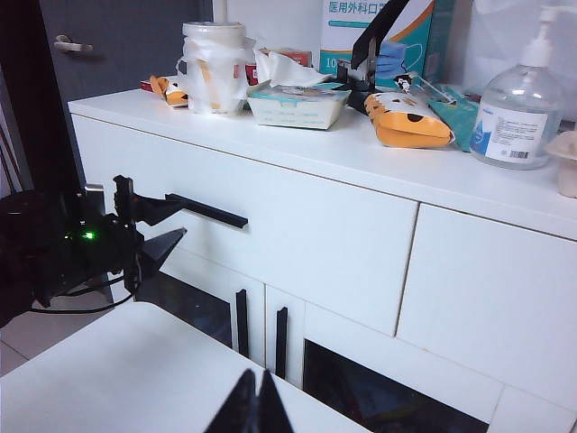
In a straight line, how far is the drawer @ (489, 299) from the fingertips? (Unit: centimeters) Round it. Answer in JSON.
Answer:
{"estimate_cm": 39}
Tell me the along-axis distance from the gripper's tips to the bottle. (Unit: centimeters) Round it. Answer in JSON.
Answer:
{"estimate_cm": 36}
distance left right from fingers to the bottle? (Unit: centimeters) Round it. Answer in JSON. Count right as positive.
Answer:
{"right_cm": 23}
